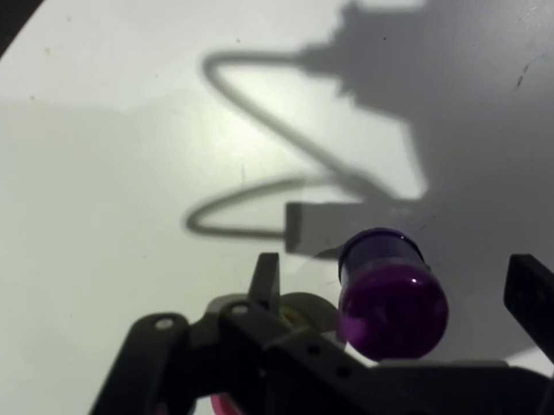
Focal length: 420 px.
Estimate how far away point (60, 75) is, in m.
0.212
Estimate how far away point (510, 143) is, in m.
0.209
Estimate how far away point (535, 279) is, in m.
0.138
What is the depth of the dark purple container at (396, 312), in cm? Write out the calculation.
Real size ≈ 4.3 cm
Edge pixels: (340, 294), (445, 294)
Apparent size = 445 - 340 = 105 px
Depth = focal length * real size / apparent size = 420 * 4.3 / 105 = 17.2 cm
